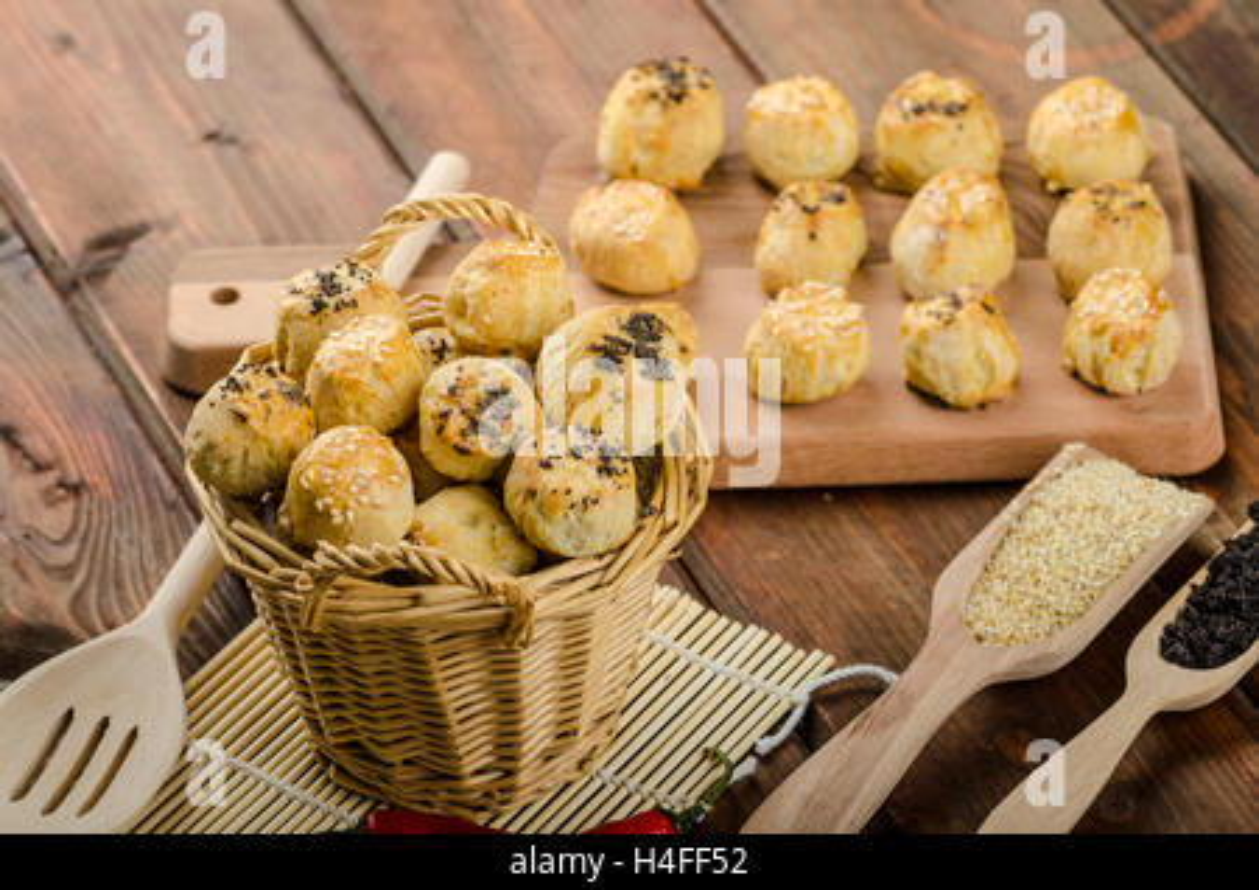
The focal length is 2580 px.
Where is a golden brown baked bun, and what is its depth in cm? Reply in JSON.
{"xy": [619, 373], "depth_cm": 73.6}
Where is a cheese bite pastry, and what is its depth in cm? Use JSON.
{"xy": [247, 429], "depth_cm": 71.7}
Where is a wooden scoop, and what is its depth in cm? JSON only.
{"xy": [944, 681], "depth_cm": 78.3}
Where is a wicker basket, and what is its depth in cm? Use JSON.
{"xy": [460, 628], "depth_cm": 69.2}
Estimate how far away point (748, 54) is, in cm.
106.9
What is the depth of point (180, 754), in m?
0.79
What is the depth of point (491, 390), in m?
0.72
